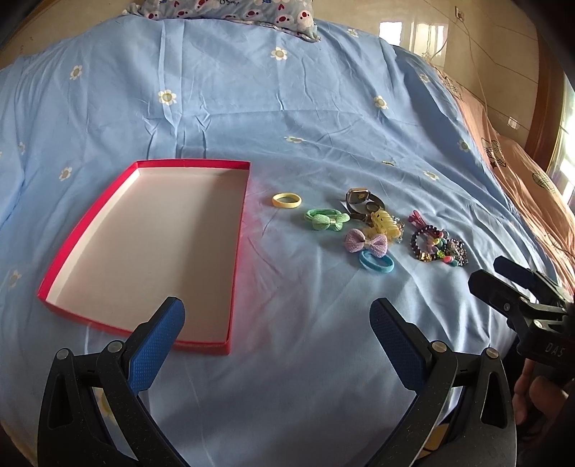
Of the spot at pixel <251, 340> and the watch @ <361, 198>, the more distant from the viewpoint is the watch @ <361, 198>.
Of the spot at pixel <184, 392> and the shallow red box @ <108, 201>, the more remote from the camera is the shallow red box @ <108, 201>.
Seen from the camera, the purple bow @ <367, 243> lies at a depth of 0.225 m.
The depth of the spot at pixel <224, 229> is 0.254 m.
Looking through the camera, the spot at pixel <360, 184> is about 0.340 m away.
